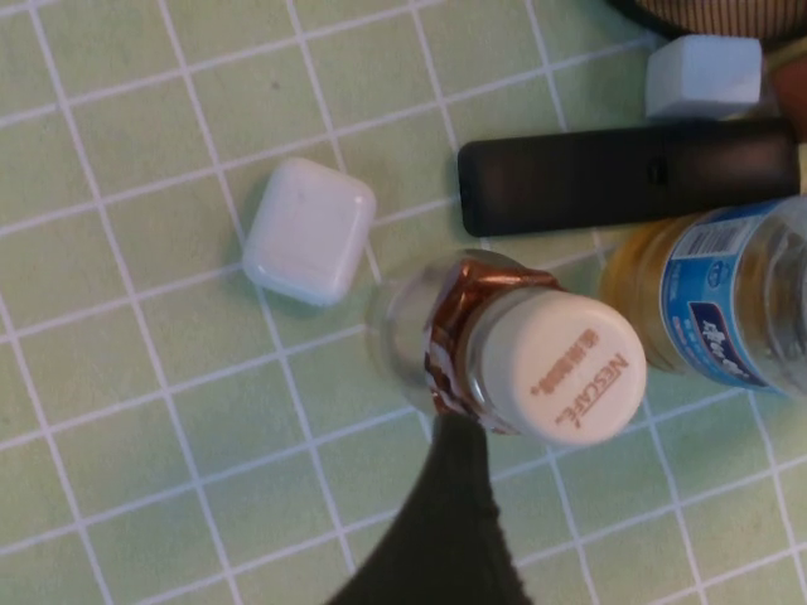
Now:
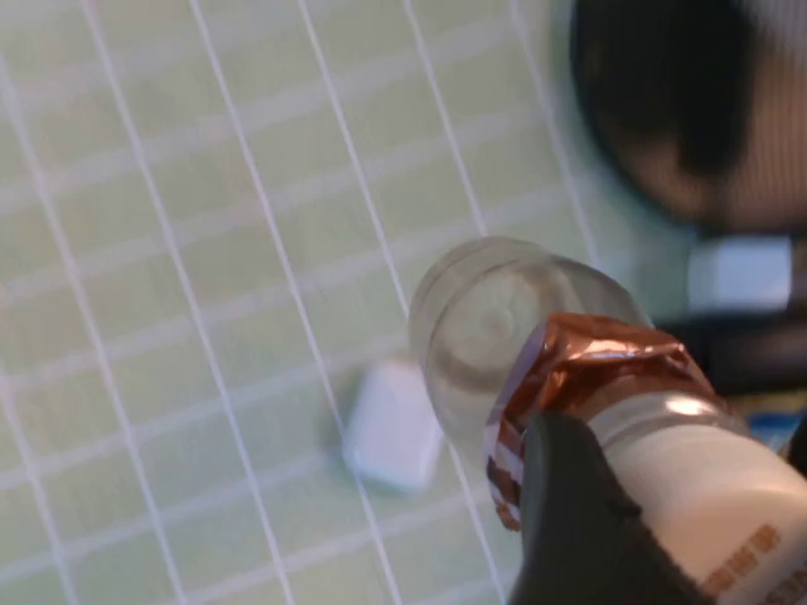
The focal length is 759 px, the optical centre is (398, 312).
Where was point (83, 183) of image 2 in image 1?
out of view
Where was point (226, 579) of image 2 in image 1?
[101, 406]
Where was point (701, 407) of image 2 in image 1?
moved
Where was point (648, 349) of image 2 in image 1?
moved
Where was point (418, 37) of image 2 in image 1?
out of view
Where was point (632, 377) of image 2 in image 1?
moved
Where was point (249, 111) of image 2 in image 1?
out of view
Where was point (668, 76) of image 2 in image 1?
out of view
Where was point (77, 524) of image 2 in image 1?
out of view
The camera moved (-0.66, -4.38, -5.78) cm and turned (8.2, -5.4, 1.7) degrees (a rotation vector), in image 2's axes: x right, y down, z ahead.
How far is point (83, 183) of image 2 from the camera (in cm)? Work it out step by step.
Match in image 1: out of view, so can't triangulate
Depth: about 39.5 cm
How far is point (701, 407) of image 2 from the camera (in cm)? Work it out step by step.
Match in image 1: it moved, so can't triangulate
Depth: about 12.6 cm
